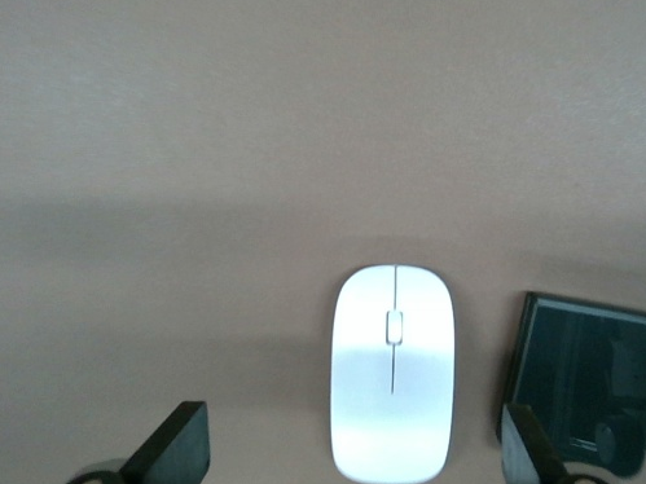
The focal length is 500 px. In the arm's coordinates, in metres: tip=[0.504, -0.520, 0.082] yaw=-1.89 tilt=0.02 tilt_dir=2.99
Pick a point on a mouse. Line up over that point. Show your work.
Mouse: pixel (392, 337)
Where the gripper would land: (364, 368)
Gap right in the picture: about 0.013 m
Gap up in the picture: about 0.014 m
Picture right, in the arm's axes = (cos(yaw), sin(yaw)) = (cos(-1.89), sin(-1.89)) = (-0.314, -0.949)
Picture up, in the arm's axes = (-sin(yaw), cos(yaw)) = (0.949, -0.314)
Move = gap right * picture right + gap up * picture up = 0.013 * (-0.314, -0.949) + 0.014 * (0.949, -0.314) = (0.009, -0.017) m
New position = tip + move = (0.504, -0.520) + (0.009, -0.017) = (0.513, -0.537) m
Distance to move = sqrt(0.009^2 + (-0.017)^2) = 0.019 m
Lined up to begin with (within 0.02 m)? 0.019 < 0.02, so yes
